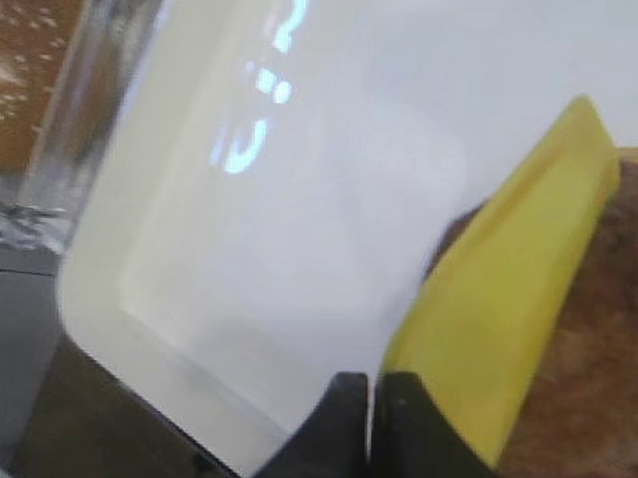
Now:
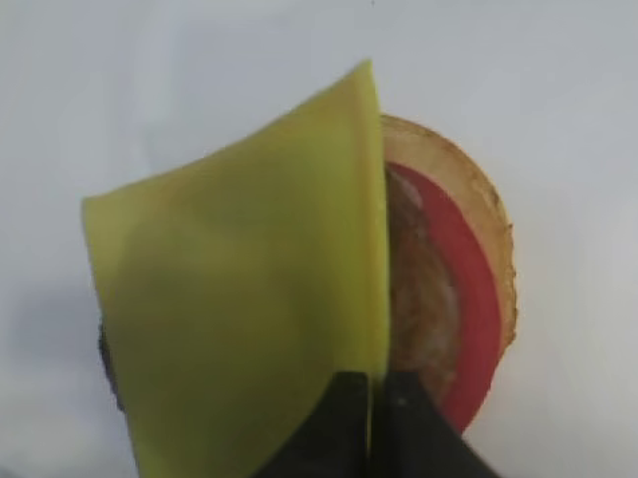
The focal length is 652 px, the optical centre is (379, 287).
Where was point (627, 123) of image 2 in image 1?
out of view
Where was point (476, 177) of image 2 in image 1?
out of view
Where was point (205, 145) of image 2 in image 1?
[487, 178]
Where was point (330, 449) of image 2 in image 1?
on the gripper
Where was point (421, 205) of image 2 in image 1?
out of view
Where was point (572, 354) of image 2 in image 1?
out of view
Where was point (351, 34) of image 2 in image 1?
[637, 83]
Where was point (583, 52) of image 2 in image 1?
out of view
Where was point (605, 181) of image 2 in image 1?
out of view
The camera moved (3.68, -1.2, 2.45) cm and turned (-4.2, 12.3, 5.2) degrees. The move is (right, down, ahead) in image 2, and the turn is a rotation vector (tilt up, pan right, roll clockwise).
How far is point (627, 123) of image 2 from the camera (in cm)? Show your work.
Match in image 1: out of view, so can't triangulate
Depth by eye ≈ 17.4 cm
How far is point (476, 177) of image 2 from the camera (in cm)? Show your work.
Match in image 1: out of view, so can't triangulate
Depth by eye ≈ 16.5 cm
